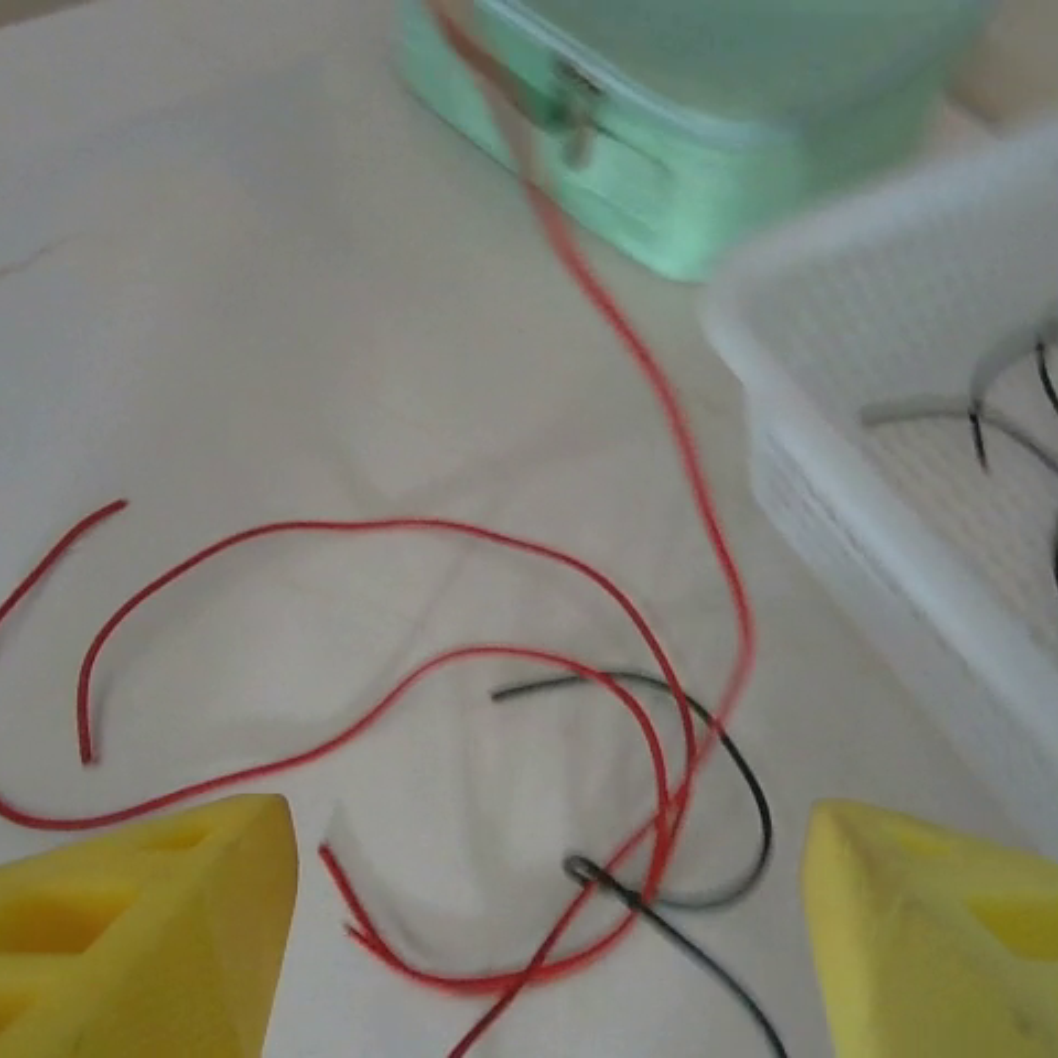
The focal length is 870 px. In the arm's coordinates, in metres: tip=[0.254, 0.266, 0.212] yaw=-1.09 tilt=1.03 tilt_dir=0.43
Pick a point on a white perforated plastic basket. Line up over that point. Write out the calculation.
White perforated plastic basket: at (869, 303)
Where the gripper would land: (496, 986)
Offset right in the picture ≈ 0.133 m
Offset up in the picture ≈ 0.227 m
Picture right, in the arm's axes = (cos(yaw), sin(yaw)) = (cos(-1.09), sin(-1.09)) = (0.462, -0.887)
Picture up, in the arm's axes = (-sin(yaw), cos(yaw)) = (0.887, 0.462)
Move = offset right * picture right + offset up * picture up = 0.133 * (0.462, -0.887) + 0.227 * (0.887, 0.462) = (0.263, -0.013) m
Target = tip + move = (0.254, 0.266) + (0.263, -0.013) = (0.517, 0.253) m
Distance to move = sqrt(0.263^2 + (-0.013)^2) = 0.263 m
Lined up already (within 0.02 m)? 0.263 >= 0.02, so no
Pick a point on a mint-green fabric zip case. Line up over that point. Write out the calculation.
Mint-green fabric zip case: at (693, 120)
Where the gripper would land: (496, 986)
Offset right in the picture ≈ 0.068 m
Offset up in the picture ≈ 0.307 m
Picture right, in the arm's axes = (cos(yaw), sin(yaw)) = (cos(-1.09), sin(-1.09)) = (0.462, -0.887)
Picture up, in the arm's axes = (-sin(yaw), cos(yaw)) = (0.887, 0.462)
Move = offset right * picture right + offset up * picture up = 0.068 * (0.462, -0.887) + 0.307 * (0.887, 0.462) = (0.304, 0.082) m
Target = tip + move = (0.254, 0.266) + (0.304, 0.082) = (0.558, 0.348) m
Distance to move = sqrt(0.304^2 + 0.082^2) = 0.315 m
Lined up already (within 0.02 m)? 0.315 >= 0.02, so no
